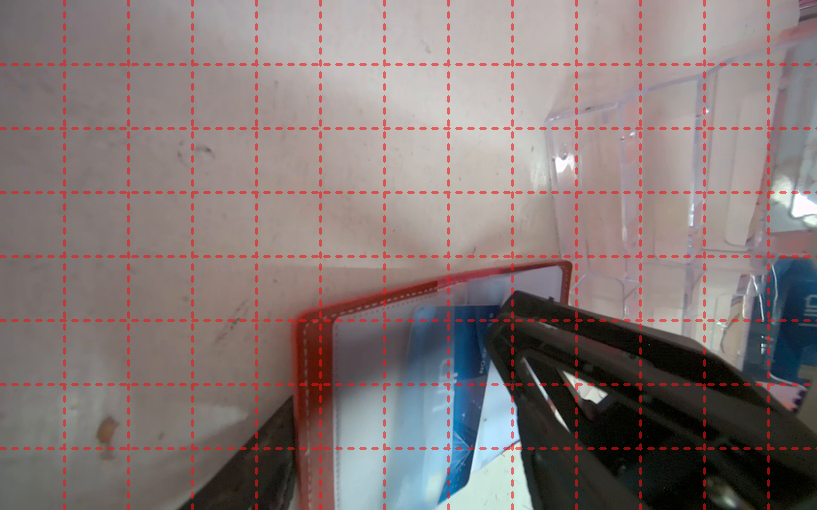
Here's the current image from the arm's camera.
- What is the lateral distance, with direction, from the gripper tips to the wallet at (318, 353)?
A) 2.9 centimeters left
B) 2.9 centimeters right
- A
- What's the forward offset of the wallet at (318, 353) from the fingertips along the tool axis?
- 0.6 centimeters
